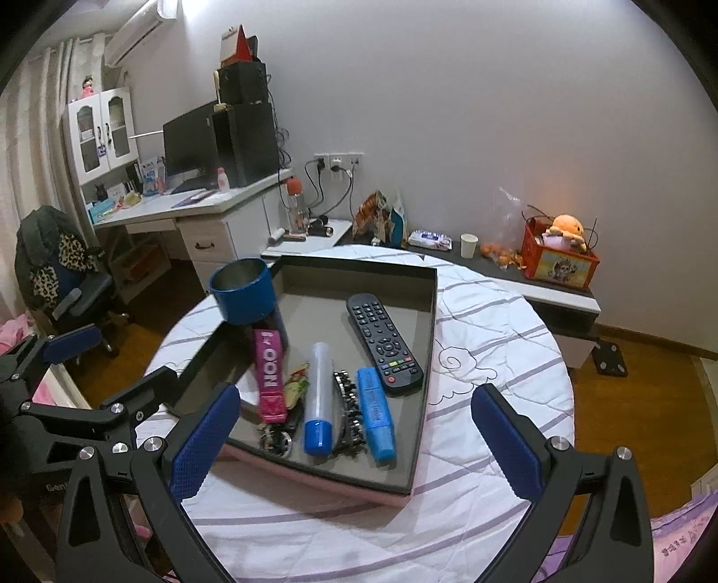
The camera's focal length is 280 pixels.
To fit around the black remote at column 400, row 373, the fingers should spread 1.6 inches.
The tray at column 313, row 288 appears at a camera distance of 15.8 inches.
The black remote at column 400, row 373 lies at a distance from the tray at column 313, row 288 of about 7.8 inches.
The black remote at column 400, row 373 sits 10.4 inches from the camera.
